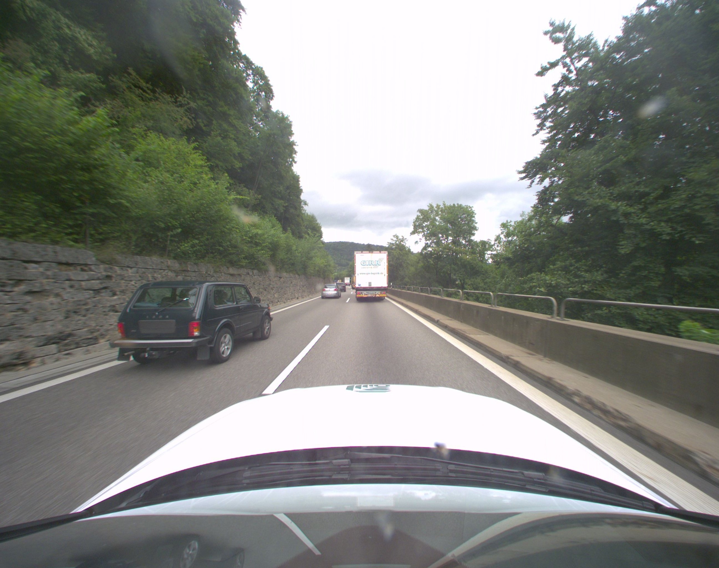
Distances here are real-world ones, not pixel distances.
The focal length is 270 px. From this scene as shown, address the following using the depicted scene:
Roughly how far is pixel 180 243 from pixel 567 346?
11.8 m

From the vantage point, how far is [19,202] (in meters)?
5.34

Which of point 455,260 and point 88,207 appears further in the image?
point 455,260

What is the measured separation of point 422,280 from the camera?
129ft

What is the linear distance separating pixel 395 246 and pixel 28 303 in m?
54.5

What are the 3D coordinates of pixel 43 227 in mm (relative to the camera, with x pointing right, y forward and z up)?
(-6889, 5772, 1162)

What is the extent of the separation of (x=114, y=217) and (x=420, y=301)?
45.3 ft

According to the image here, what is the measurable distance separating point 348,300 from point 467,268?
14.1m

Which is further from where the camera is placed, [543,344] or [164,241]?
[164,241]

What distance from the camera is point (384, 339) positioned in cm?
730

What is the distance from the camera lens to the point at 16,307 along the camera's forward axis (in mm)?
4780

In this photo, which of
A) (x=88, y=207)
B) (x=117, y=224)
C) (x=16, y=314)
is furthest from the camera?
(x=117, y=224)

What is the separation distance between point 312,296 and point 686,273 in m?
27.6

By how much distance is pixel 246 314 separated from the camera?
20.5 feet

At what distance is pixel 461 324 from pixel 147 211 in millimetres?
10491

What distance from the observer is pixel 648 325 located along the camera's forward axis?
858 centimetres

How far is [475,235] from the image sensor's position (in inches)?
1217

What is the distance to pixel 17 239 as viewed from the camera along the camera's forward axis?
213 inches

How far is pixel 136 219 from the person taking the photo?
7970 mm

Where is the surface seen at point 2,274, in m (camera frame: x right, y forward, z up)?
(-6.33, 4.70, 0.13)

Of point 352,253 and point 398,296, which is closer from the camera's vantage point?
point 352,253

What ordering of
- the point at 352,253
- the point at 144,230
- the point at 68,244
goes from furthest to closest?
the point at 352,253
the point at 144,230
the point at 68,244

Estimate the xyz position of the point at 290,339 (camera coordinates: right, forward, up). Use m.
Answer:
(-2.07, 7.46, -1.55)
